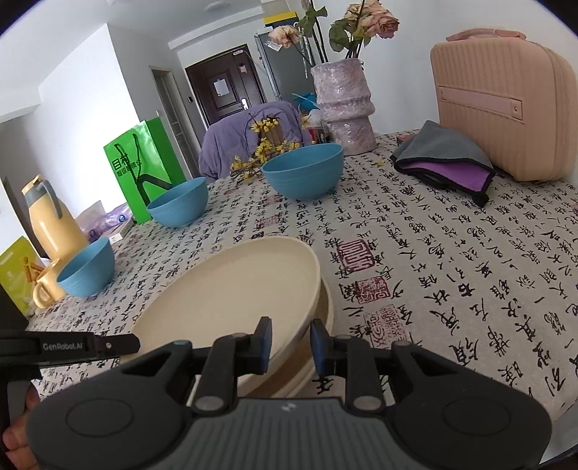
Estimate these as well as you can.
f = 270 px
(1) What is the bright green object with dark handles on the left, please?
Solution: It is a green carrier bag.
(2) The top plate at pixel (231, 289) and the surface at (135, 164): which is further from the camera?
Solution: The surface at (135, 164) is the more distant one.
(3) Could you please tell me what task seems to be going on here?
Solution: Picking up or stacking plates
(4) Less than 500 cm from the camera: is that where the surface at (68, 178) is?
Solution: Yep.
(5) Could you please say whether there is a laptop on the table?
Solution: No, there isn't
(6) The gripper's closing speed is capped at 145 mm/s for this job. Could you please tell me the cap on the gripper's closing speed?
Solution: 145 mm/s
